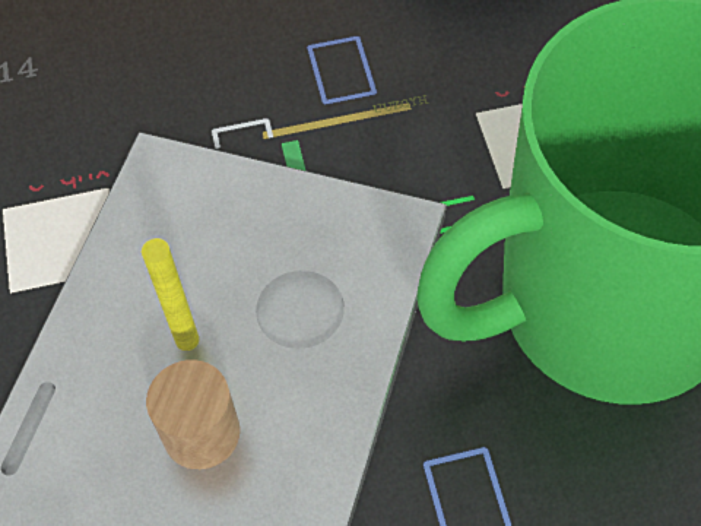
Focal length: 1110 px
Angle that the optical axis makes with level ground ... 60°
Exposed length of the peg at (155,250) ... 53 mm
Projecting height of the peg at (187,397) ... 25 mm
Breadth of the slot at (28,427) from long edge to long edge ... 5 mm
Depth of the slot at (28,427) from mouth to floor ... 4 mm
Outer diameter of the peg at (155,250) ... 7 mm
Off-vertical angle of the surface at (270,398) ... 90°
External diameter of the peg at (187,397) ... 23 mm
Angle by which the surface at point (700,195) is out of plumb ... 3°
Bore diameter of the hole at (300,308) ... 28 mm
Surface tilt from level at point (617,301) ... 89°
